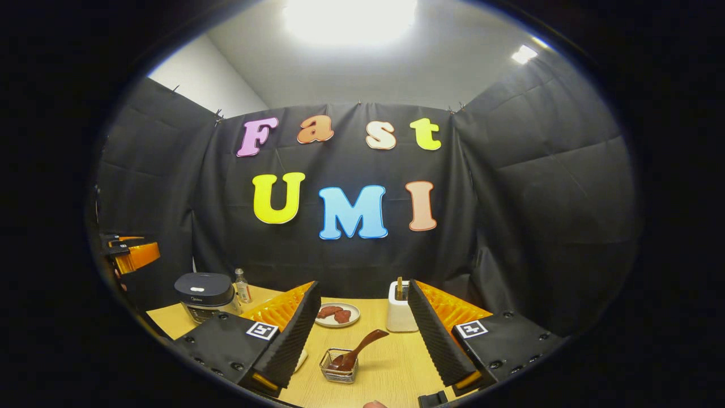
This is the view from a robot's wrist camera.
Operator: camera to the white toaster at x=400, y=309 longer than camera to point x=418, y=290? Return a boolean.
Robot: true
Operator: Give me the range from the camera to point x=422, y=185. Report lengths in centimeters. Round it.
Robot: 105
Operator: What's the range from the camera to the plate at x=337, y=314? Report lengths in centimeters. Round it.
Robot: 62
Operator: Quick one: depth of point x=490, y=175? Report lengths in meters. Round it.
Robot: 0.80
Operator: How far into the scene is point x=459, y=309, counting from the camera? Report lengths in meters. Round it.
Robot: 0.08
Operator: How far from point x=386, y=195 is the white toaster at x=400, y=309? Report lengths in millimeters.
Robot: 699
